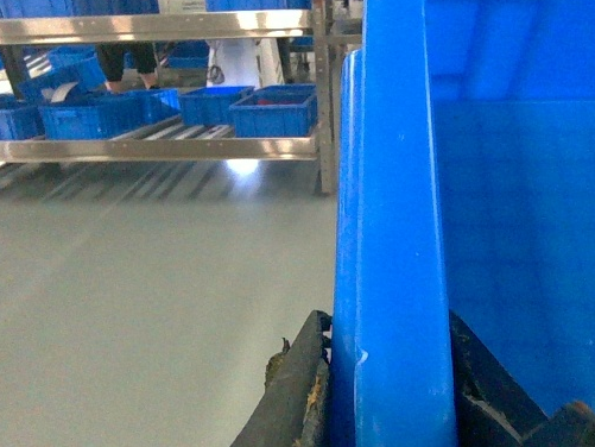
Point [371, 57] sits 4 in from the camera.
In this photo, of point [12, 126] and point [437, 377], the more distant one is point [12, 126].
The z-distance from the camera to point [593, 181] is 10 in.
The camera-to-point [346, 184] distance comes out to 4 in.
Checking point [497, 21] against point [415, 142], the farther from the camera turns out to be point [497, 21].
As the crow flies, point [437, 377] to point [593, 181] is 9 in.
